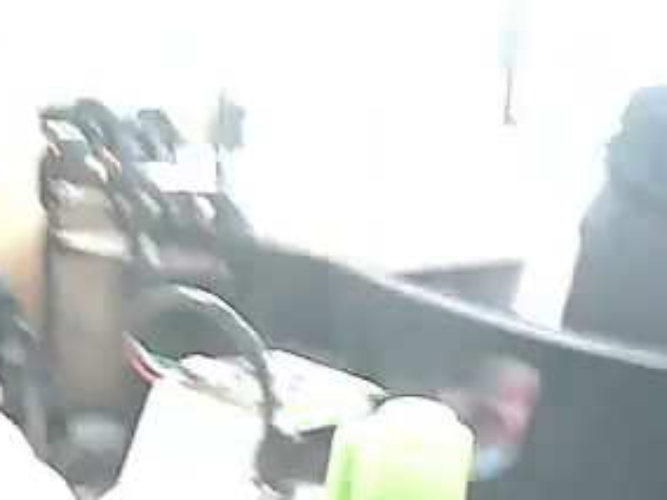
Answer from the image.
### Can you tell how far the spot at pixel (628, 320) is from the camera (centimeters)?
93.6 centimeters.

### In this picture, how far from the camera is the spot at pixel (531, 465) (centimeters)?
85.0 centimeters.

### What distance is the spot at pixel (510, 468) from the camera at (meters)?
0.868 meters.

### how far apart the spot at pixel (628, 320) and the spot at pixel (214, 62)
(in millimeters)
2190 millimeters.

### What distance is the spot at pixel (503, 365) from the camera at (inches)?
34.1 inches.

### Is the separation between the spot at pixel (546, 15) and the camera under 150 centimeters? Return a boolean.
False

